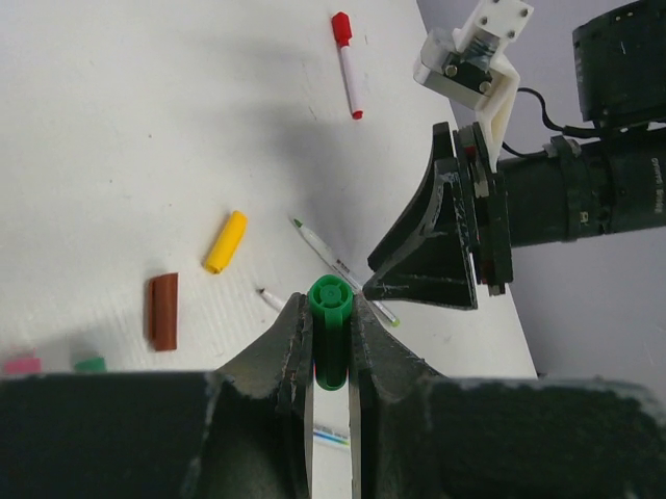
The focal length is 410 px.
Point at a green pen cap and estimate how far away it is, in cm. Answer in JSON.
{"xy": [331, 337], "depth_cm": 11.9}
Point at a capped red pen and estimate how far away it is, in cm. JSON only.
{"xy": [349, 64], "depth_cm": 39.1}
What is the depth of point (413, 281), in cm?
27.5
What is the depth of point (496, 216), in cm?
22.7
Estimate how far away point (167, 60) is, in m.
0.26
